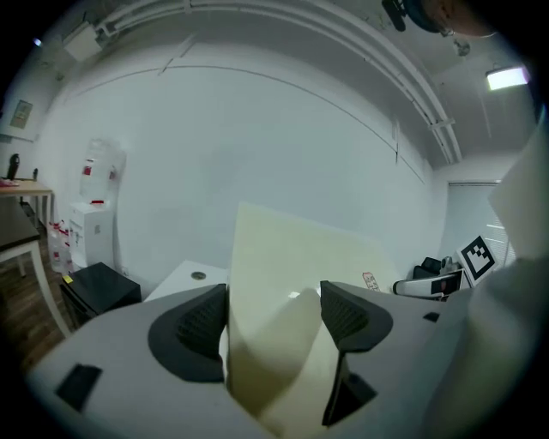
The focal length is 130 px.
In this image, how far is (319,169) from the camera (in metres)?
0.88

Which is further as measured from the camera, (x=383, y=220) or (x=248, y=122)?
(x=383, y=220)

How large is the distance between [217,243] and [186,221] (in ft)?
0.82

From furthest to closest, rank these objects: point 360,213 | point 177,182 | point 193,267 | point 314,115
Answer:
1. point 360,213
2. point 314,115
3. point 177,182
4. point 193,267

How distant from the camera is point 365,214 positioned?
1.01 m

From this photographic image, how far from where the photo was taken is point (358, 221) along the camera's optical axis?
100.4 centimetres

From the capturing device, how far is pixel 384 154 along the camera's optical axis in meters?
1.00

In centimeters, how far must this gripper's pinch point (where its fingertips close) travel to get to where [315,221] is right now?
86.3

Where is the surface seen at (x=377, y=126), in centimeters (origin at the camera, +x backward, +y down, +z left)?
(-96.1, -99.2, -107.8)

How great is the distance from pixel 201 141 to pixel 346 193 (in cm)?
111.9

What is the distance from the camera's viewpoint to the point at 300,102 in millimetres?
791

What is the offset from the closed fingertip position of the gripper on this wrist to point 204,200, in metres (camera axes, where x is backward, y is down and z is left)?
(-0.648, -0.186, 0.451)

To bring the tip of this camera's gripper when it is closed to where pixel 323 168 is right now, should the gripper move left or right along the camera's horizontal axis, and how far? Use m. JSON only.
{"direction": "right", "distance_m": 0.355}

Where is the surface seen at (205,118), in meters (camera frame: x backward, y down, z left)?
(-0.686, -0.698, 0.470)

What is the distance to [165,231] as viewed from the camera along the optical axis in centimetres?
71.9

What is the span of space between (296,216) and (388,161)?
46.76 inches

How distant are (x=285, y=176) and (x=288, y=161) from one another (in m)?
0.11

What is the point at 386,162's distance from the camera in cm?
101.6

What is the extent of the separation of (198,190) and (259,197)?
0.39 m

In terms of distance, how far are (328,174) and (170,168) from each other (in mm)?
1114

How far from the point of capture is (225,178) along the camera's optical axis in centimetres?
76.9

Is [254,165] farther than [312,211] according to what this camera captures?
No

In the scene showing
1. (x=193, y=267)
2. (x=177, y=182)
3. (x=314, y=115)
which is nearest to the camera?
(x=193, y=267)

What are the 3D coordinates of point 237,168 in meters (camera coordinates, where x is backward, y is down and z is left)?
(-0.775, -0.335, 0.238)

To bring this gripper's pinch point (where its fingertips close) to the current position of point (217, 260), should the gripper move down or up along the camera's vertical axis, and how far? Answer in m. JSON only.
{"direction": "down", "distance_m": 0.209}

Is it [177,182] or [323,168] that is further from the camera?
[323,168]

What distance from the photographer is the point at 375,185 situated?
100.6 centimetres
